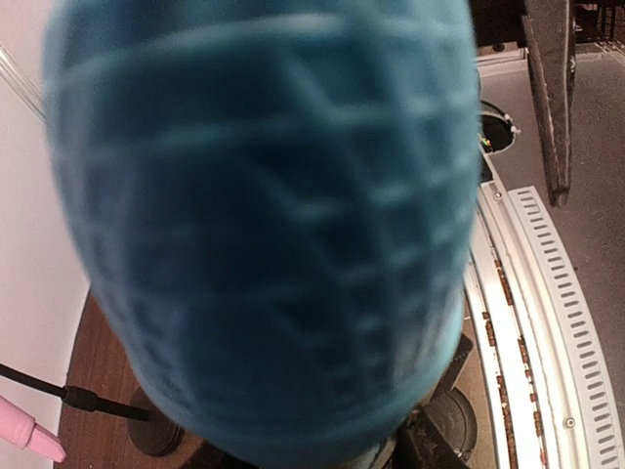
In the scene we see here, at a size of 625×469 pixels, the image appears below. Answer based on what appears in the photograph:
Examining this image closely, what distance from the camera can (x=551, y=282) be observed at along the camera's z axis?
29.1cm

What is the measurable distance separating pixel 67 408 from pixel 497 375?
68.9cm

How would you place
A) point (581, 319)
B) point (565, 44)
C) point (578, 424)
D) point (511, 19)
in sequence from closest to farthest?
point (565, 44), point (511, 19), point (578, 424), point (581, 319)

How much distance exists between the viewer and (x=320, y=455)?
0.061 meters

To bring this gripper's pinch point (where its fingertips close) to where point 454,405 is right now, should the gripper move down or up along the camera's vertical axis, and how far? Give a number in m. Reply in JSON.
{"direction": "down", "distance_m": 0.101}

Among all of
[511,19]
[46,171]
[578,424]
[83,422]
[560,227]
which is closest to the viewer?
[511,19]

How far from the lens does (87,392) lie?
27.5 cm

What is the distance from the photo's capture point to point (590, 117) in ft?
1.226

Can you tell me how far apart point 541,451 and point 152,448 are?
1.448 ft

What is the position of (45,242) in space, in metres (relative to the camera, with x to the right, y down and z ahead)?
(-0.586, -0.003, 0.531)

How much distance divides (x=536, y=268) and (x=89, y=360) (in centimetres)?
71.2

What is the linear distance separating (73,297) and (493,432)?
30.60 inches

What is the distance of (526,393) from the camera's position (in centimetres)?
24.8

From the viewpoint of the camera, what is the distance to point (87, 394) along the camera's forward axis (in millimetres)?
274

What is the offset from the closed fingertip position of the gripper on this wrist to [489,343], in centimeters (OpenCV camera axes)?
(16.8, 4.6, 19.6)

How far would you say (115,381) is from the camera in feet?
1.411

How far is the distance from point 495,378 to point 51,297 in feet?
2.529

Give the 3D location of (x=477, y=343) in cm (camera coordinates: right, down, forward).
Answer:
(15.7, 9.9, 29.5)

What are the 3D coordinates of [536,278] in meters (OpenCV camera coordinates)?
(0.232, 0.037, 0.301)

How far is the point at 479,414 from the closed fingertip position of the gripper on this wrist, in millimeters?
244

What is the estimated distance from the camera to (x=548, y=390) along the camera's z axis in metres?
0.240

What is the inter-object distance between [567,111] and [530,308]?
0.281 meters

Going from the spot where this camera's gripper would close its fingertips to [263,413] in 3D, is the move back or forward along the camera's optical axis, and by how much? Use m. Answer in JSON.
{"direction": "back", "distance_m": 0.038}

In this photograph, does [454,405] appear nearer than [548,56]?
No

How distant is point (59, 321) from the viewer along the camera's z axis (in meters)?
0.524

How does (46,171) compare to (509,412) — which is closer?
(509,412)

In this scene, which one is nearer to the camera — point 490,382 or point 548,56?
point 548,56
